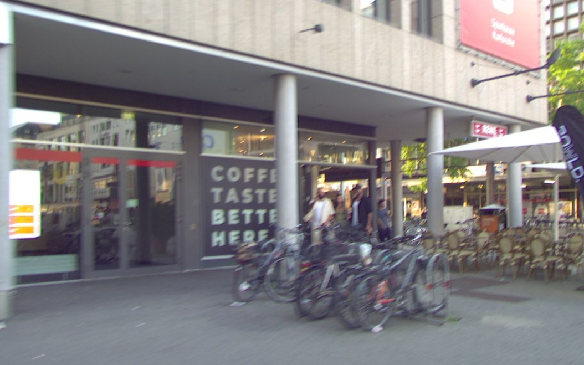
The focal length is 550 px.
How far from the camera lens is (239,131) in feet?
50.1

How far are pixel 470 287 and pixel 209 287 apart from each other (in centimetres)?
441

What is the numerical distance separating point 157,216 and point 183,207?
1.75 meters

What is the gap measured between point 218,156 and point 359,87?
360 cm

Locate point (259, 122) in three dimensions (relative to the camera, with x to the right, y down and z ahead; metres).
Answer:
(-0.85, -1.45, 13.95)

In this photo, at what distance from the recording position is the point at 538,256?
10.7 m

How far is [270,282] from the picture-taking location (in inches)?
330

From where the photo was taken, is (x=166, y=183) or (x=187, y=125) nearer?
(x=187, y=125)

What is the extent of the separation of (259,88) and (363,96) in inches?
102

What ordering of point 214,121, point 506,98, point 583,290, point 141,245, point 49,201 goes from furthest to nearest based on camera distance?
1. point 49,201
2. point 506,98
3. point 141,245
4. point 214,121
5. point 583,290

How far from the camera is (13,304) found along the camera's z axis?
7.76 m

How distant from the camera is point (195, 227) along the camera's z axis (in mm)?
12435

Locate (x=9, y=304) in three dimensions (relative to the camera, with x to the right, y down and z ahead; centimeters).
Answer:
(-409, 169, 773)

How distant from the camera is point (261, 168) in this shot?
45.5 feet

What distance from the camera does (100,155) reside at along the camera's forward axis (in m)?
11.0

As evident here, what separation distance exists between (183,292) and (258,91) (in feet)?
16.8

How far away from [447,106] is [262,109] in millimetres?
4722

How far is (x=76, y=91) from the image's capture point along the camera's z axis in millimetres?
10702

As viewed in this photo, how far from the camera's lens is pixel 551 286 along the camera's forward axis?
32.3ft

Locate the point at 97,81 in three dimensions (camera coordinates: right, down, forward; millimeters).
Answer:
(-3904, -1937, 10933)

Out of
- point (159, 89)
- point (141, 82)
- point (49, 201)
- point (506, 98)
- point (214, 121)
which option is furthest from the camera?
point (49, 201)

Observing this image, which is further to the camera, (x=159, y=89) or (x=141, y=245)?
(x=141, y=245)

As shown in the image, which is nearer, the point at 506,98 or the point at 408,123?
the point at 506,98
